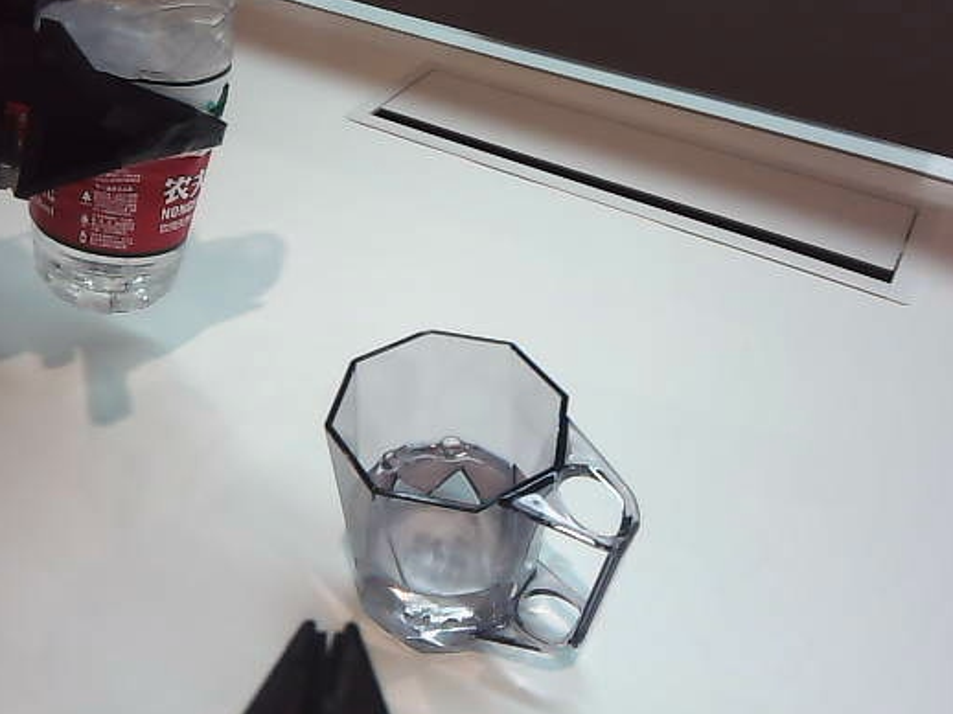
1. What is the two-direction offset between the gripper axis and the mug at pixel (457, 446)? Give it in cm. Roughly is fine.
Go 2 centimetres right and 13 centimetres down.
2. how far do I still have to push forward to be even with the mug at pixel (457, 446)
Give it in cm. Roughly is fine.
About 19 centimetres.
